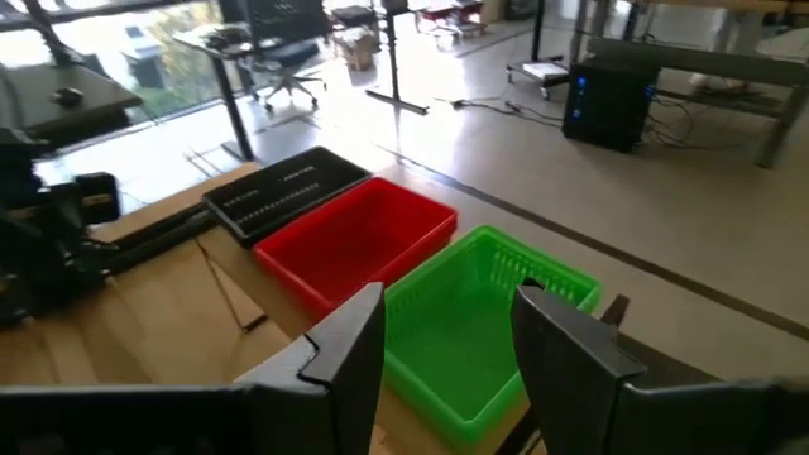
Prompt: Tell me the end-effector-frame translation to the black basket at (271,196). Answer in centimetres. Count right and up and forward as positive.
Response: -17.3, -7.5, 35.8

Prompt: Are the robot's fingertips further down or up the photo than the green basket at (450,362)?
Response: up

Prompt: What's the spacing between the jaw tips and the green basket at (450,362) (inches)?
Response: 9.7

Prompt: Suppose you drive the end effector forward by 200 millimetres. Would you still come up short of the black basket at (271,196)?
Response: yes

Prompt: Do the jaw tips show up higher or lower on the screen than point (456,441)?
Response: higher

